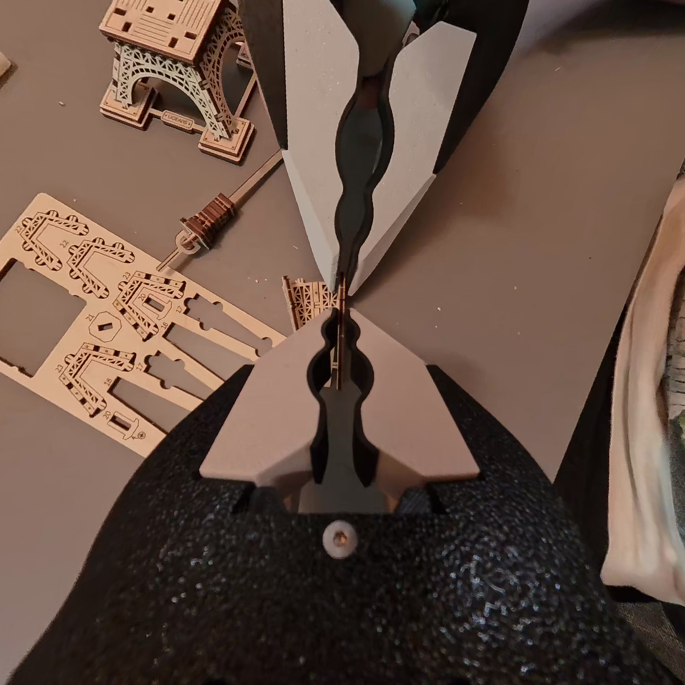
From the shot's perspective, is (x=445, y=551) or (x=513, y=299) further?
(x=513, y=299)

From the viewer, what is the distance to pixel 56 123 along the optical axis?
165mm

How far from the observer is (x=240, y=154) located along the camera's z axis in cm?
16.6

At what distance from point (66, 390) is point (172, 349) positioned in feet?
0.18

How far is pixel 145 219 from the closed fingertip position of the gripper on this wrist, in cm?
12.5

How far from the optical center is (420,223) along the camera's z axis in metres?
0.17

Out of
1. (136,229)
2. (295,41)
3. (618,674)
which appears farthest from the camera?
(136,229)

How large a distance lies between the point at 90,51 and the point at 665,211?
41.7 centimetres

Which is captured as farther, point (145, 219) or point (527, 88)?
point (527, 88)

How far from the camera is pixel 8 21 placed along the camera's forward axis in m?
0.17

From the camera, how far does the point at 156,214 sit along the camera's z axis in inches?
6.44

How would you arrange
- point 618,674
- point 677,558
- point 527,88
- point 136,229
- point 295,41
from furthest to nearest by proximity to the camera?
point 677,558, point 527,88, point 136,229, point 295,41, point 618,674

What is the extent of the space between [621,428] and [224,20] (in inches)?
14.20

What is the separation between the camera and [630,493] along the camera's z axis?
0.712 feet

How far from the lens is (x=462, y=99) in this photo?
0.10m

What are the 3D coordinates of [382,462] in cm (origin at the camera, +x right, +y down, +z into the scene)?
(1.0, 2.9, 6.9)

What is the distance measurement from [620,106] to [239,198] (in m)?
0.25

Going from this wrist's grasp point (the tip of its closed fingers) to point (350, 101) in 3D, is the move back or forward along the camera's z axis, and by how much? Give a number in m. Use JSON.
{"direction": "back", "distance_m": 0.050}

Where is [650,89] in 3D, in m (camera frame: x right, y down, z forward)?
(0.205, -0.168, 0.191)

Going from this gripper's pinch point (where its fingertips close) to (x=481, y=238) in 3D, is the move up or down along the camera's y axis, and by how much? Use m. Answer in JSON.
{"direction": "up", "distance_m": 0.049}

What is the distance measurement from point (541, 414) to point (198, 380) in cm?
19.4

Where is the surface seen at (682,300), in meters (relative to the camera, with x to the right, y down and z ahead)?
(0.244, -0.030, 0.206)

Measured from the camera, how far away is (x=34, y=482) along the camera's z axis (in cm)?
14.6

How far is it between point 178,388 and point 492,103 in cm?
25.7

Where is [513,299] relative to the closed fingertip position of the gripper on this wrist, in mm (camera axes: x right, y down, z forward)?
(102, -11, 19)

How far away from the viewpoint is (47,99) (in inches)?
6.53
